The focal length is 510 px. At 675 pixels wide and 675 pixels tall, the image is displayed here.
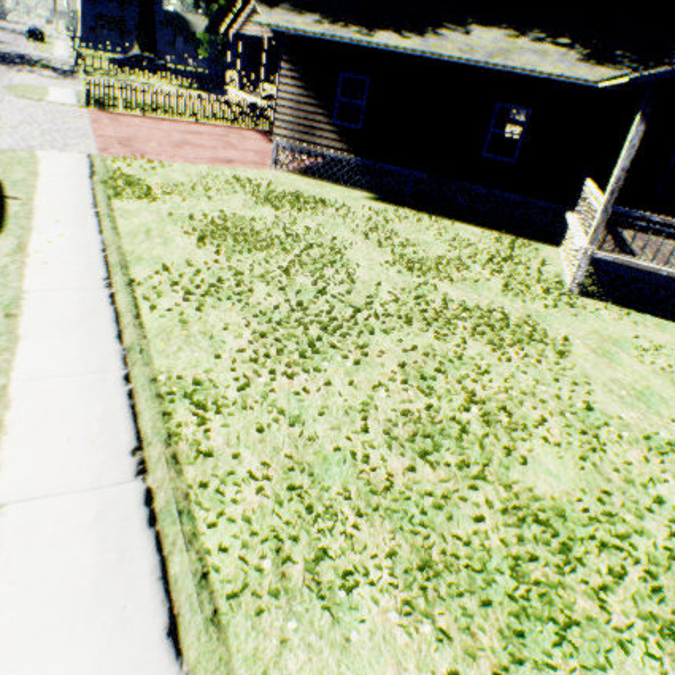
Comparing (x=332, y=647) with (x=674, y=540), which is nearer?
(x=332, y=647)

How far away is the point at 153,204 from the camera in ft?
38.5

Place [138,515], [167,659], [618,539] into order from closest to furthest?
[167,659] < [138,515] < [618,539]

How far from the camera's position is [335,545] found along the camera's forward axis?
4543 millimetres

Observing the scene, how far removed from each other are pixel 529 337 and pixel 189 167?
11.9m

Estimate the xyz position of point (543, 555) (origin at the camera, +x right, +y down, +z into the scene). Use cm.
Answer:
(191, 199, 489)

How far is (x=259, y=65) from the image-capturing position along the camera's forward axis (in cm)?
4264

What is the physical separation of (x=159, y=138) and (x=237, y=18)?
694 inches

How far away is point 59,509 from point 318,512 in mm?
2173

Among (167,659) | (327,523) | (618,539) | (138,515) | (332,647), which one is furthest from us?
(618,539)

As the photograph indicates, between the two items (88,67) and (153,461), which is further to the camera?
(88,67)

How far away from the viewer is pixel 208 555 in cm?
422

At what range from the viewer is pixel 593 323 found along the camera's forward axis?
33.8 feet

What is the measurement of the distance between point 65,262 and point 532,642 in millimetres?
8027

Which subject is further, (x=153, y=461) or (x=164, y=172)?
(x=164, y=172)

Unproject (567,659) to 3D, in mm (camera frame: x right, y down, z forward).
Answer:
(1739, 2424, 4057)

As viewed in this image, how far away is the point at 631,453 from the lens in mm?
6577

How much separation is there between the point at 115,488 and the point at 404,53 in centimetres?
1509

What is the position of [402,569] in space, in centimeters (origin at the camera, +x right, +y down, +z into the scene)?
(55, 195, 446)

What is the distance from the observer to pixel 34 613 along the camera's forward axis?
3493mm

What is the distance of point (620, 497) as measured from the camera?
580 centimetres

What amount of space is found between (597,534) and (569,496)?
489 millimetres

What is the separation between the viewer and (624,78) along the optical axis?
9477 millimetres
